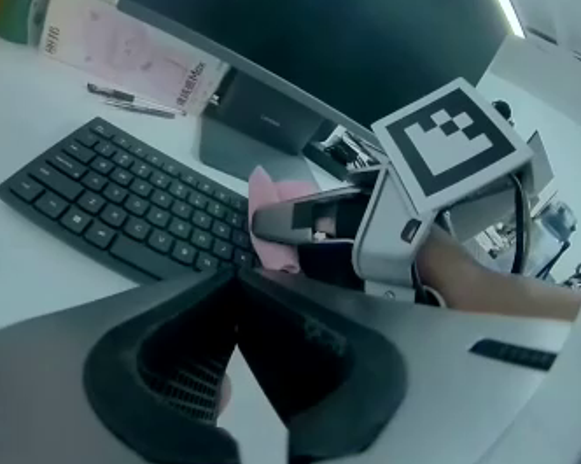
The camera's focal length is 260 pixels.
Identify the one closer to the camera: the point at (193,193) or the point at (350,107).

point at (193,193)

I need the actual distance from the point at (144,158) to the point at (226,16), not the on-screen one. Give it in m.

0.187

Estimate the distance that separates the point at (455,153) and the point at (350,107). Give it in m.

0.270

